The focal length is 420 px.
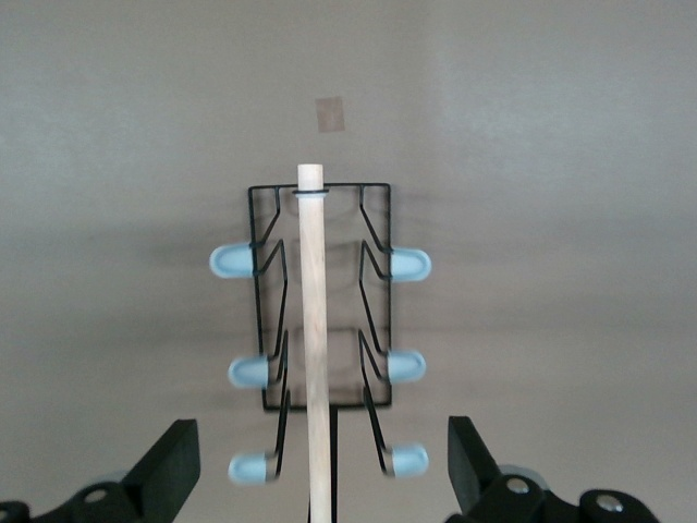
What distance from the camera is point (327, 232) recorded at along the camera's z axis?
403 millimetres

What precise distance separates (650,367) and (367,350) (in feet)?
1.002

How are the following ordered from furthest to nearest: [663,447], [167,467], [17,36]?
[663,447] > [17,36] > [167,467]

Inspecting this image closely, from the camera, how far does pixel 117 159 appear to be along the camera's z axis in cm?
38.1

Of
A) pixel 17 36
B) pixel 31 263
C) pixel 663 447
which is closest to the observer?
pixel 17 36

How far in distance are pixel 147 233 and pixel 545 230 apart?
382 mm

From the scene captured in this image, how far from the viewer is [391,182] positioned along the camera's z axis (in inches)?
15.59

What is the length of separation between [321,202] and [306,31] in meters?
0.223

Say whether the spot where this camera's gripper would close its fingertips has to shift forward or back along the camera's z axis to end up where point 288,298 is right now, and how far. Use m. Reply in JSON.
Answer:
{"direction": "forward", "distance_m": 0.251}

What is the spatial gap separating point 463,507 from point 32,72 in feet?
1.505

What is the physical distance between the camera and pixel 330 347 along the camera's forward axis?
0.427 meters

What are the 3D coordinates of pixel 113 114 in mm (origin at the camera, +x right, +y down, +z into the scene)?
(-212, -135, 373)

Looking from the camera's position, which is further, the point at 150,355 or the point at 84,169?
the point at 150,355

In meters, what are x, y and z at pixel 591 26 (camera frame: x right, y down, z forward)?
(0.215, -0.215, 0.375)

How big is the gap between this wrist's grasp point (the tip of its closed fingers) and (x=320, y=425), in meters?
0.102

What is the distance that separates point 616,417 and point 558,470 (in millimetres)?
87

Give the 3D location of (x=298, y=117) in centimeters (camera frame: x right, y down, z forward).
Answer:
(-4.8, -13.5, 38.0)

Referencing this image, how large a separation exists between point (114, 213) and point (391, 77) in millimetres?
283

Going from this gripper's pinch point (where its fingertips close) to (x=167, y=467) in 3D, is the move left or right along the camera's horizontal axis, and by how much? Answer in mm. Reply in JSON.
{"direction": "left", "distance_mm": 45}

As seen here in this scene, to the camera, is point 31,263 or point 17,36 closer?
point 17,36

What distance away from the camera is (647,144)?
1.307 feet

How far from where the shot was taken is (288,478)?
17.96 inches

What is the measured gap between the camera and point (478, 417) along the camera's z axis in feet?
1.479

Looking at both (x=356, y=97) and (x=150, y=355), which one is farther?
(x=150, y=355)

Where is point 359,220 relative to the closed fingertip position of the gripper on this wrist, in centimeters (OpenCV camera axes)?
(1.8, -10.6, 23.8)

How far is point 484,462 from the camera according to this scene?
0.383 feet

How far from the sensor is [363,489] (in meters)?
0.463
